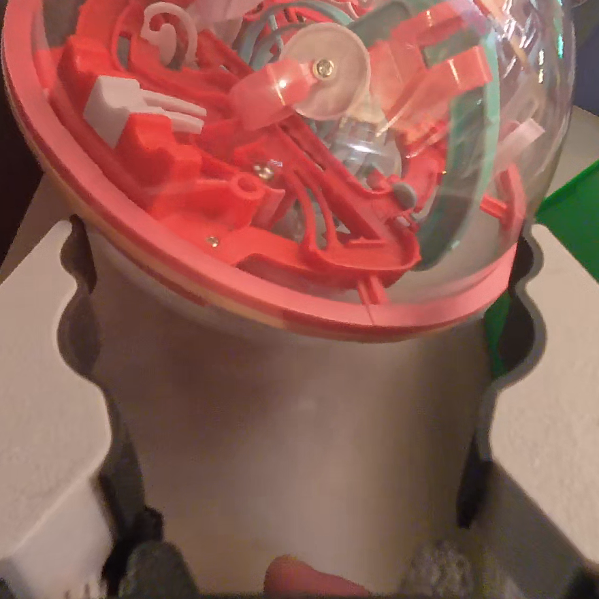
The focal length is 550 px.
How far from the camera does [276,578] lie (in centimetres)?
16.9

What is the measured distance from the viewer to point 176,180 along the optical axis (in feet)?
0.337

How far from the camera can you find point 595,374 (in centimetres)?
8.4

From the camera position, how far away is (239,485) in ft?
0.607

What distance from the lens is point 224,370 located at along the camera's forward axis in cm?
20.4

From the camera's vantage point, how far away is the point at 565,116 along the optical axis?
135 millimetres

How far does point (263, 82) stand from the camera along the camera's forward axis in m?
0.103

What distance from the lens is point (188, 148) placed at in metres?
0.102

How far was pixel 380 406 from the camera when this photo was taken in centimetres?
21.8

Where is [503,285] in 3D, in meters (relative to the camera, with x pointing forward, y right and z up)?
(0.132, 0.049, 0.004)
